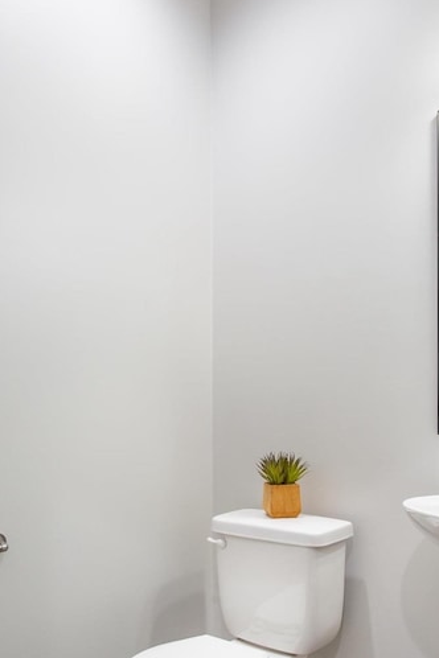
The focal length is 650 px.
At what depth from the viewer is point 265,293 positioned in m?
2.34

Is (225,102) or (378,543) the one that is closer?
(378,543)

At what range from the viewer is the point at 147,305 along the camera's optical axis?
224 cm

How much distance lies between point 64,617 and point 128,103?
1.64m

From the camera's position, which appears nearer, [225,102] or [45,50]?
[45,50]

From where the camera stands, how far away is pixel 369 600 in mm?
1930

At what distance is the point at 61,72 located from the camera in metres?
2.04

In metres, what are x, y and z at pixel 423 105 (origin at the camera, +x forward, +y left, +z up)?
(2.01, -0.60, 0.65)

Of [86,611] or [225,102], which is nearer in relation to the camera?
[86,611]

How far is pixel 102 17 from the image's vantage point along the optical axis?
86.3 inches

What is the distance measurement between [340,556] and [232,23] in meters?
1.96

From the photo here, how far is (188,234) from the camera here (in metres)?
2.45

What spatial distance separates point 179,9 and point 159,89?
341 millimetres

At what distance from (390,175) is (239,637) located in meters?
1.51

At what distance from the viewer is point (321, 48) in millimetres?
2283

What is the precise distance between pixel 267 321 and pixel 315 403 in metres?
0.35

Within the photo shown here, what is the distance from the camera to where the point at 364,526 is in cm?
198

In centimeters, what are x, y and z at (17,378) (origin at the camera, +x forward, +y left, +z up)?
(180, 56, -14)

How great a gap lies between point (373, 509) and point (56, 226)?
129 cm

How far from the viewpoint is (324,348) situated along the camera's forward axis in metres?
2.15

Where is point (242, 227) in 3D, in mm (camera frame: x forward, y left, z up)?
(2442, -86, 357)
